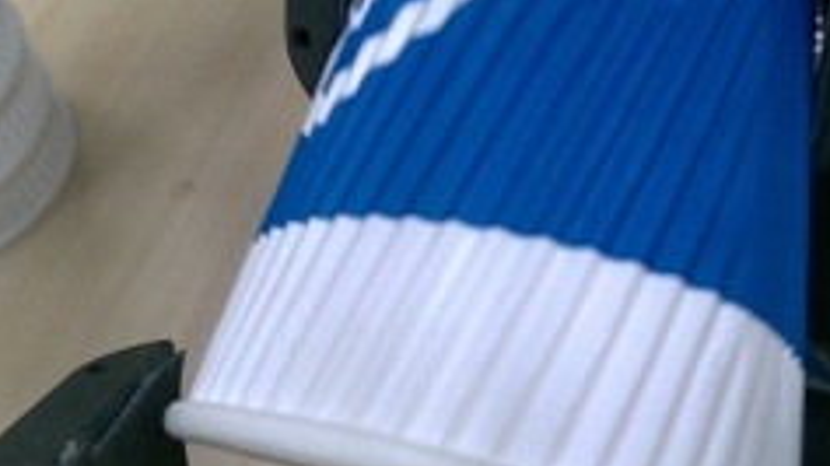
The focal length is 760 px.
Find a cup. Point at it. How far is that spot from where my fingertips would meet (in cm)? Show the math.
Where the fingertips would meet: at (468, 383), depth ≈ 11.4 cm
Cup: at (509, 341), depth ≈ 6.7 cm
Forward = object depth − fingertip depth = 6.7 − 11.4 = -4.7 cm
Right of the fingertips ≈ 0.0 cm
Down from the fingertips ≈ -0.7 cm
Distance = √(forward² + right² + down²) = √((-4.7)² + 0.0² + (-0.7)²) = 4.8 cm
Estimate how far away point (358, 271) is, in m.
0.073
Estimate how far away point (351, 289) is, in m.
0.073
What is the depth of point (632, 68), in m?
0.073
